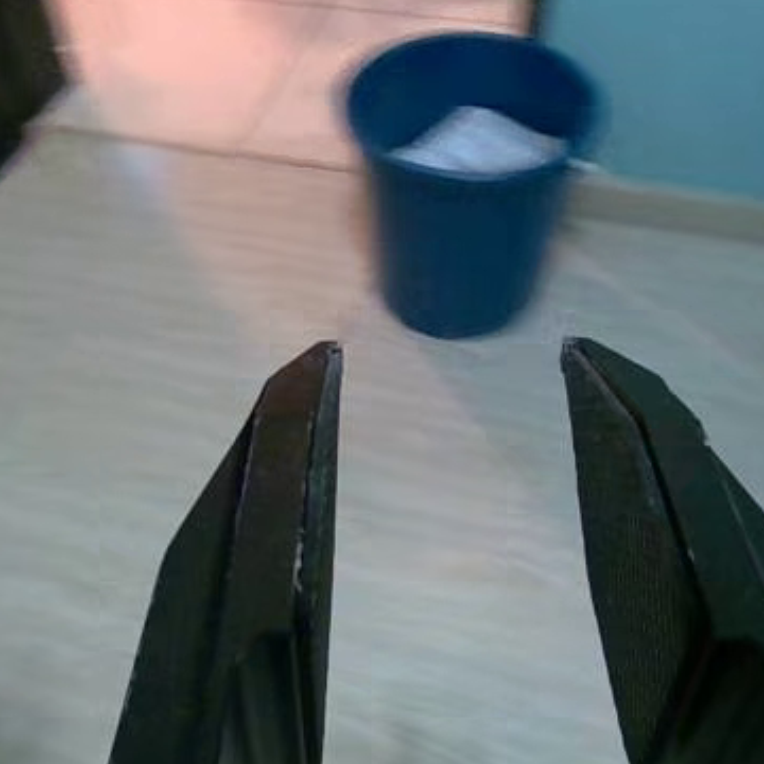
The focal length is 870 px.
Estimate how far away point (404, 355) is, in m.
1.038
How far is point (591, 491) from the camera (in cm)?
9.7
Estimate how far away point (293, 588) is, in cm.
7.0
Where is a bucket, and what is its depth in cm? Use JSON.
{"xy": [470, 189], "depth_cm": 84.8}
